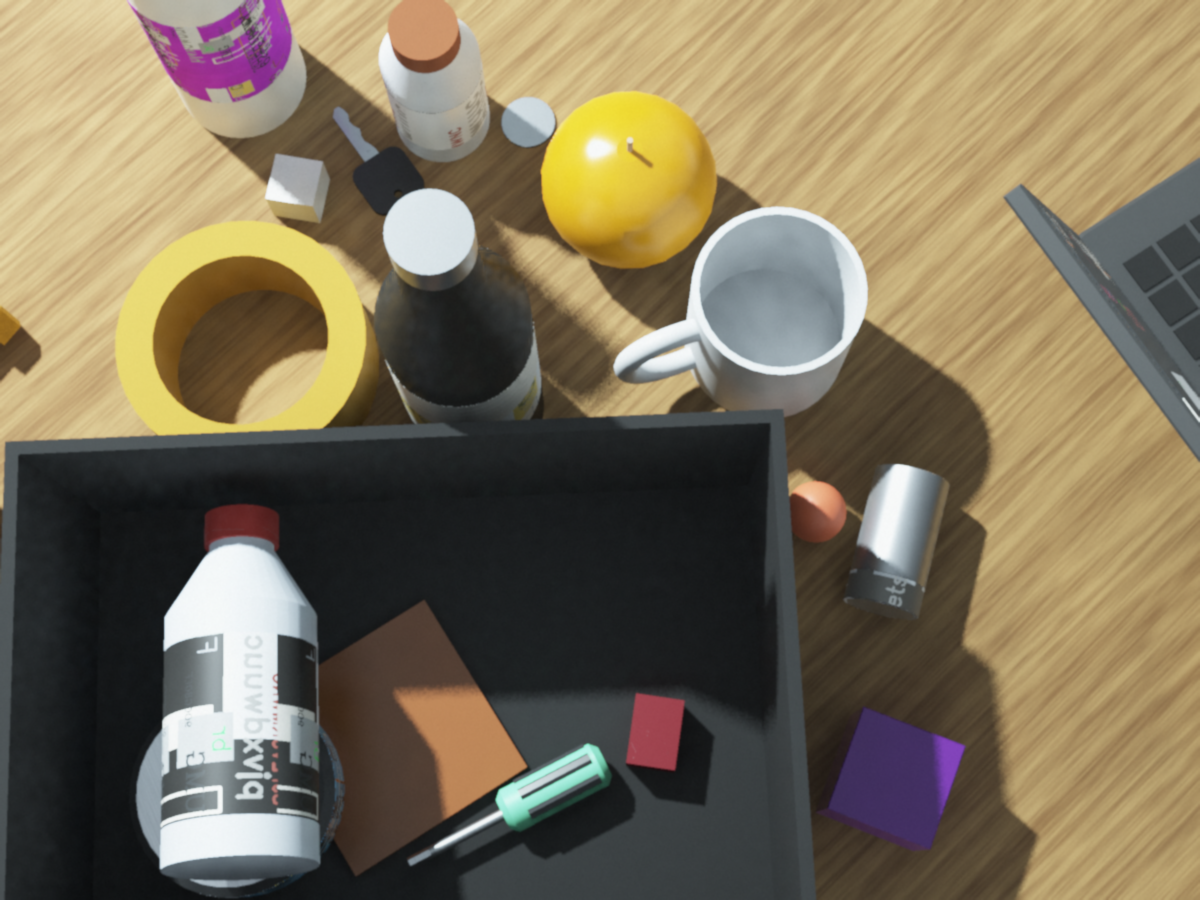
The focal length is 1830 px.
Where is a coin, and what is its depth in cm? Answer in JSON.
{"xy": [528, 122], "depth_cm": 86.1}
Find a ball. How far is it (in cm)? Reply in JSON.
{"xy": [816, 511], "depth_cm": 79.3}
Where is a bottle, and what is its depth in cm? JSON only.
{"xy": [454, 319], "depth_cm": 65.2}
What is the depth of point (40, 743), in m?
0.717
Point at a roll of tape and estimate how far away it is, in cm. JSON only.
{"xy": [225, 275], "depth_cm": 81.8}
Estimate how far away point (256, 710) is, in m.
0.699
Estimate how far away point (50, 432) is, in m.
0.830
